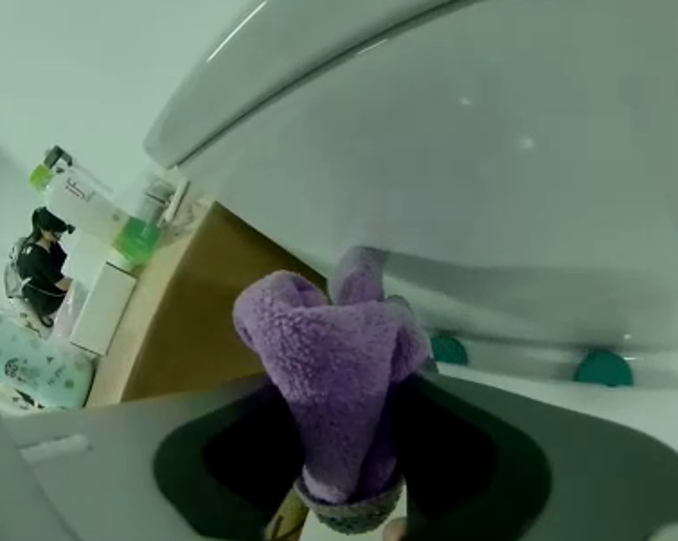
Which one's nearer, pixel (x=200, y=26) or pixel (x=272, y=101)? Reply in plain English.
Of pixel (x=200, y=26) and pixel (x=272, y=101), the shallower in depth is pixel (x=272, y=101).

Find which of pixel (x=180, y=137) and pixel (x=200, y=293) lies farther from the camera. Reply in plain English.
Of pixel (x=180, y=137) and pixel (x=200, y=293), the one with the larger depth is pixel (x=200, y=293).

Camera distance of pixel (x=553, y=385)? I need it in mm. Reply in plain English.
The z-distance from the camera to pixel (x=553, y=385) is 212 mm.

